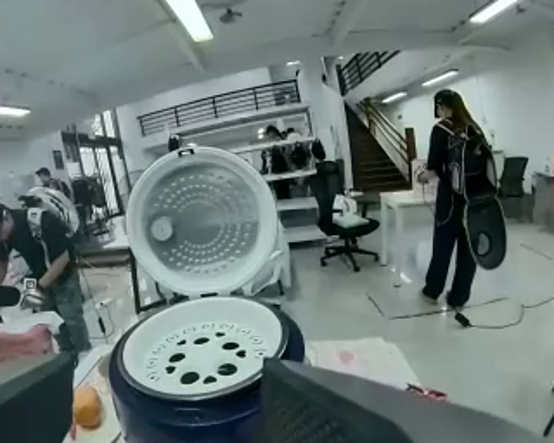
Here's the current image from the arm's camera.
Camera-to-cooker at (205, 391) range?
Around 0.23 m.
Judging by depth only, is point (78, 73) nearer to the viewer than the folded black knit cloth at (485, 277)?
Folded black knit cloth not found.
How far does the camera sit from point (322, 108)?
Around 3.72 m.
